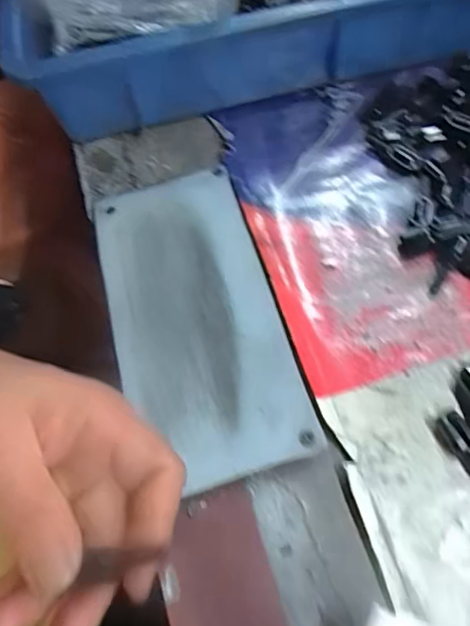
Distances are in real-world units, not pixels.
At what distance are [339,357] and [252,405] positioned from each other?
0.190ft

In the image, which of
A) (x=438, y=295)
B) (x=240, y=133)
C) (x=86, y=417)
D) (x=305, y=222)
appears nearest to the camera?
(x=86, y=417)

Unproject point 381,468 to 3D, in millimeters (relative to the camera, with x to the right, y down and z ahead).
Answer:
(75, 78, 273)

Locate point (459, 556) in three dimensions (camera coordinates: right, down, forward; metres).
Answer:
(0.106, 0.114, 0.255)

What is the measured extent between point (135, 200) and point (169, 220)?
0.03 metres

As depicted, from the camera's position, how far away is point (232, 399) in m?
0.29

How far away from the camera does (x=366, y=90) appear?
394mm

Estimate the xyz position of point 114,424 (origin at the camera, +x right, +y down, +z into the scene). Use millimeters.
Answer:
(-48, 44, 225)

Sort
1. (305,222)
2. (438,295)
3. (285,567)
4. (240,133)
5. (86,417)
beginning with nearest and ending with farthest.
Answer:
1. (86,417)
2. (285,567)
3. (438,295)
4. (305,222)
5. (240,133)

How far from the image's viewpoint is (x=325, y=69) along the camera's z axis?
1.261ft

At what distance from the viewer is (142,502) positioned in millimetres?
213

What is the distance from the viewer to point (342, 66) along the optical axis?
1.258ft

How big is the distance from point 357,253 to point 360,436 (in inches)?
4.52

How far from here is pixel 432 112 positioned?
364mm

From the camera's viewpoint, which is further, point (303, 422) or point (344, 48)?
point (344, 48)

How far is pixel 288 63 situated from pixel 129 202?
15.5cm

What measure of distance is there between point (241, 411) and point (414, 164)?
208 mm

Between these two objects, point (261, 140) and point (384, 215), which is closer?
point (384, 215)

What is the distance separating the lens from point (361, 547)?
0.26 metres

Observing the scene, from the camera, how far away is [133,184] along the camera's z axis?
375 mm

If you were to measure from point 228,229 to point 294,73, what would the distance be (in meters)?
0.14

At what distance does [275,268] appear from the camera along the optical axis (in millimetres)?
331

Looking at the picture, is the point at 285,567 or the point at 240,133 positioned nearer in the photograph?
the point at 285,567
